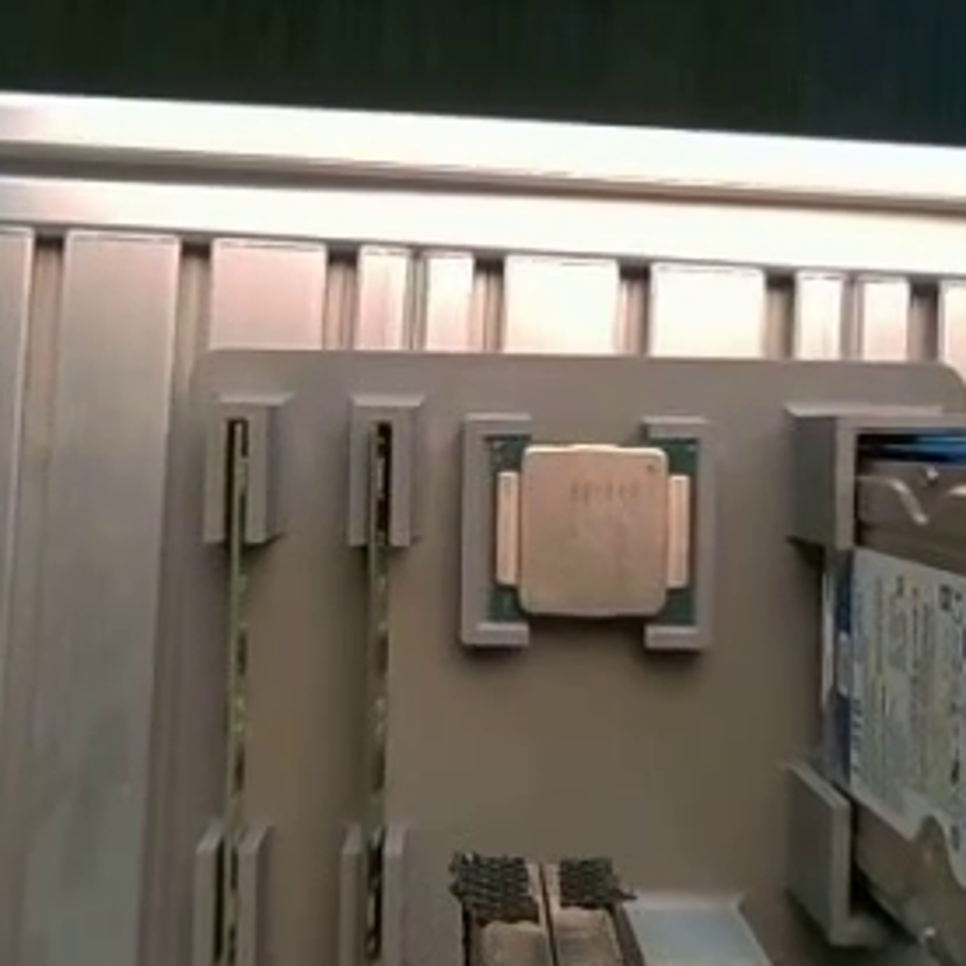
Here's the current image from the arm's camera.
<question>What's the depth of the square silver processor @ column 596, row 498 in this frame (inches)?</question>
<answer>It's about 13.9 inches away.</answer>
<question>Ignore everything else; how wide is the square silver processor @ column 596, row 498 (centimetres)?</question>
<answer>3.8 centimetres</answer>
